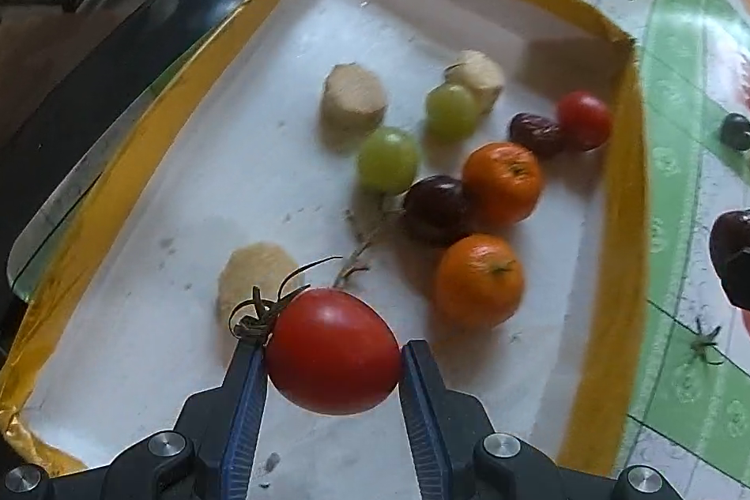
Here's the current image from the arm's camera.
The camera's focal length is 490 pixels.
### Horizontally speaking, does the yellow-rimmed tray @ 228,159 need to move left or right to be in the middle of the image?
right

### To get to the red tomato @ 334,359, which way along the depth axis does the yellow-rimmed tray @ 228,159 move, closer to the camera or farther from it?
closer

### Toward the yellow-rimmed tray @ 228,159 in the image: is the red tomato @ 334,359 moved up or down?
up

### Quick one: the red tomato @ 334,359 wider than 20 mm? Write 1 for yes and 0 for no.
1

